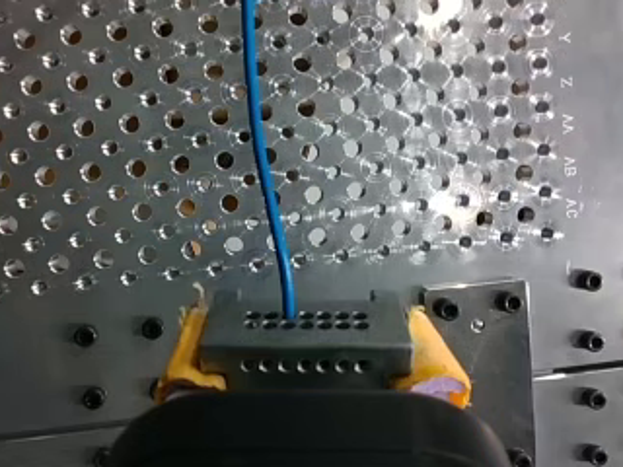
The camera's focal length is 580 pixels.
1. Where along the depth axis is point 80,127, counting from the camera?
It's about 26.5cm away.
2. Where along the depth axis is point 577,327, counting from the camera?
It's about 29.3cm away.
3. Where along the depth axis is point 590,339, counting from the camera?
It's about 28.8cm away.
4. Where along the depth axis is point 448,296, counting from the camera?
It's about 28.0cm away.
5. Where along the depth axis is point 571,187, counting from the camera?
It's about 28.5cm away.
6. Where along the depth axis is point 505,22, counting from the camera?
It's about 27.5cm away.
